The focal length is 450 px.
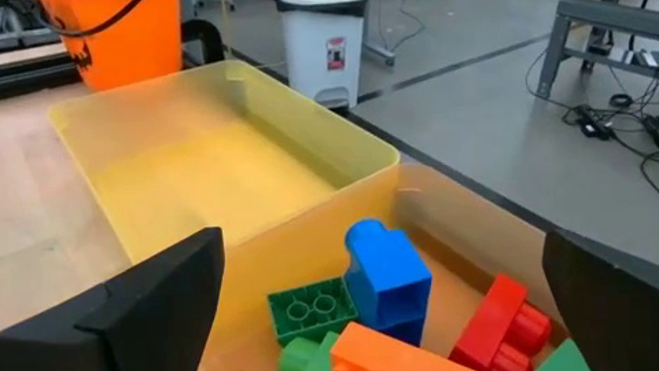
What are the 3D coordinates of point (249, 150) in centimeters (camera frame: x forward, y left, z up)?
(44.0, 7.9, 3.5)

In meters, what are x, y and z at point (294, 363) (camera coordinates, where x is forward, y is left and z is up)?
(0.230, 0.018, -0.091)

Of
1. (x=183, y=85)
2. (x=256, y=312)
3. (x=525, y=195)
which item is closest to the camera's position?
(x=256, y=312)

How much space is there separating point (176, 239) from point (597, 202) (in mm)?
1793

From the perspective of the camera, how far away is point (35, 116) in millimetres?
512

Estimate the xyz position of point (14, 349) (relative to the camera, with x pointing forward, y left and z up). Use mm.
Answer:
(49, 34, -18)

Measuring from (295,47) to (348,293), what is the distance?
2.031 m

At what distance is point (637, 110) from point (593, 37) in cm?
50.9

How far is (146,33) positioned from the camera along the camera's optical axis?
0.495 m

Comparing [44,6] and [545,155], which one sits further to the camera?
[545,155]

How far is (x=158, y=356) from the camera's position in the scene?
7.8 cm

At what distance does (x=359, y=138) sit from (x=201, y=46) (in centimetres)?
44.3

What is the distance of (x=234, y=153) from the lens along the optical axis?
43.9 cm

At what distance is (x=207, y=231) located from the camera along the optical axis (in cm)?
10.4

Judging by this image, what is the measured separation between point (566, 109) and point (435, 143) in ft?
2.775

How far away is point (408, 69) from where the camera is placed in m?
2.854

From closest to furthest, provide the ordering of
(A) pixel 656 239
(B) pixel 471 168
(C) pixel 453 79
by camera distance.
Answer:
(A) pixel 656 239 → (B) pixel 471 168 → (C) pixel 453 79

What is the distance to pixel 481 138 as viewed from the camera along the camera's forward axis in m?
2.126

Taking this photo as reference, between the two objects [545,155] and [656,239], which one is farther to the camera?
[545,155]

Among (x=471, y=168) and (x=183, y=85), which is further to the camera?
(x=471, y=168)

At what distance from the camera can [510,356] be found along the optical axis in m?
0.230

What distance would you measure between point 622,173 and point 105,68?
2.033 metres

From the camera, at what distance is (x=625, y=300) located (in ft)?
0.256
